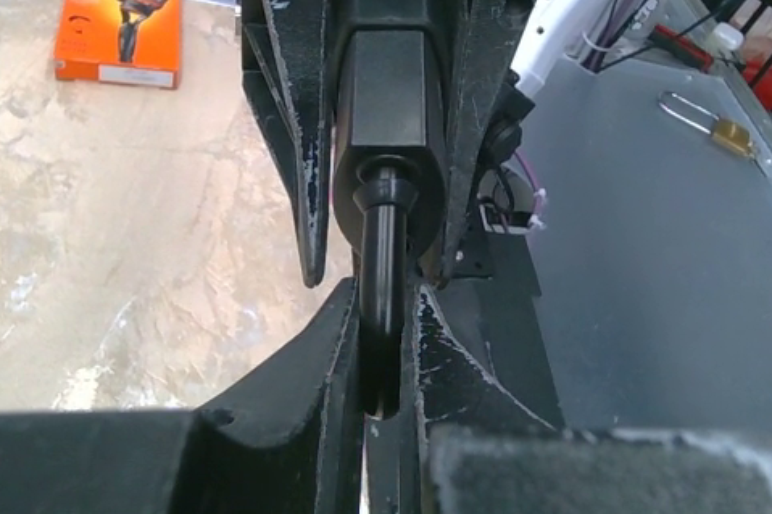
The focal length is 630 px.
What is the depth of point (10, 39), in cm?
54.6
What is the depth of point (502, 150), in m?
0.501
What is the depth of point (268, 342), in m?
0.439
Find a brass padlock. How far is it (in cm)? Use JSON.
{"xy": [727, 134], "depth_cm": 79.9}
